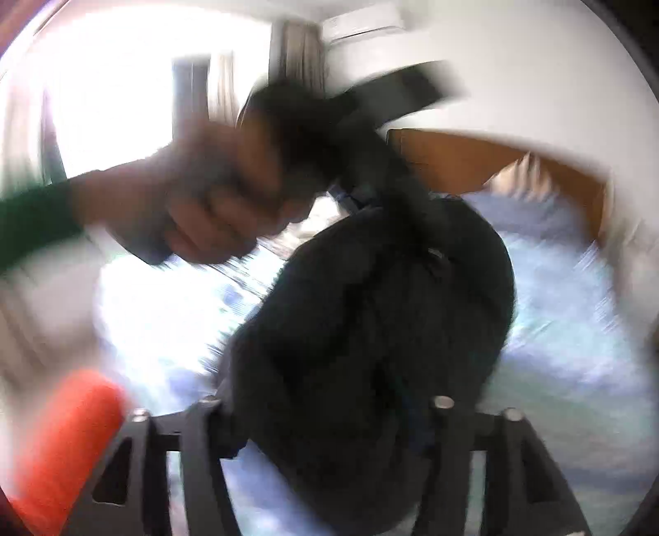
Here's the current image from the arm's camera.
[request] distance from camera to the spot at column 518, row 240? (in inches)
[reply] 37.7
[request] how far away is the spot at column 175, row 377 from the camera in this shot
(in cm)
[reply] 34.2
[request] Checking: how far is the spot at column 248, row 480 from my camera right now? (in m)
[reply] 0.198
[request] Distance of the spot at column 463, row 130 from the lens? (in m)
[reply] 1.371
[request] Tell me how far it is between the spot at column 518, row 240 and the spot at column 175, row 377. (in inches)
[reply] 54.4
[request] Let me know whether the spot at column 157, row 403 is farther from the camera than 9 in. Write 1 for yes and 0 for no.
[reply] 1
